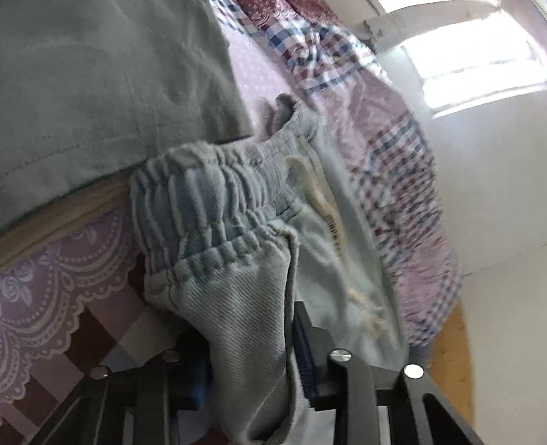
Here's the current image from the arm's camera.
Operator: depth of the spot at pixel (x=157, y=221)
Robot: 8.1 centimeters
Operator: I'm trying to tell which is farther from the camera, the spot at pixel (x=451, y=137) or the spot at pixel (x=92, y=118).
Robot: The spot at pixel (x=451, y=137)
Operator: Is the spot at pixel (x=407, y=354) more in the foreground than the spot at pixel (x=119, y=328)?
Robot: No
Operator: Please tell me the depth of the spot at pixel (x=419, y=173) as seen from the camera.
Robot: 85.9 centimeters
